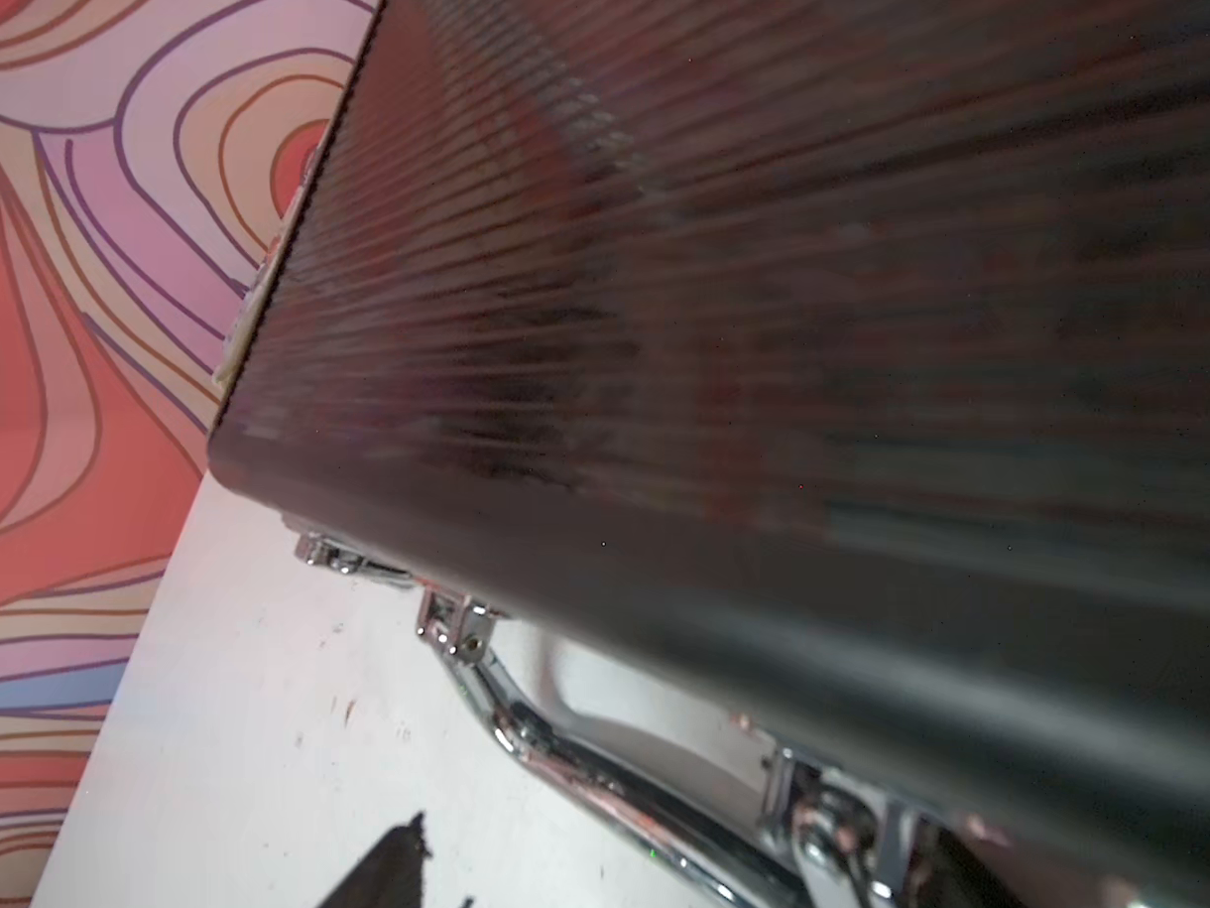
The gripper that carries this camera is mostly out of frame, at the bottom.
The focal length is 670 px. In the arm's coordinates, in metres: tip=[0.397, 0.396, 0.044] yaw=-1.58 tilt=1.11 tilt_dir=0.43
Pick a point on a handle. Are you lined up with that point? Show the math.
Handle: pixel (642, 817)
Where the gripper would land if it went straight down: (765, 864)
Offset right in the picture ≈ -0.026 m
Offset up in the picture ≈ 0.008 m
Picture right, in the arm's axes = (cos(yaw), sin(yaw)) = (cos(-1.58), sin(-1.58)) = (-0.009, -1.000)
Picture up, in the arm's axes = (-sin(yaw), cos(yaw)) = (1.000, -0.009)
Move = offset right * picture right + offset up * picture up = -0.026 * (-0.009, -1.000) + 0.008 * (1.000, -0.009) = (0.008, 0.026) m
New position = tip + move = (0.397, 0.396) + (0.008, 0.026) = (0.405, 0.422) m
Length of the move = sqrt(0.008^2 + 0.026^2) = 0.027 m
Lined up (within 0.02 m)? 0.027 >= 0.02, so no
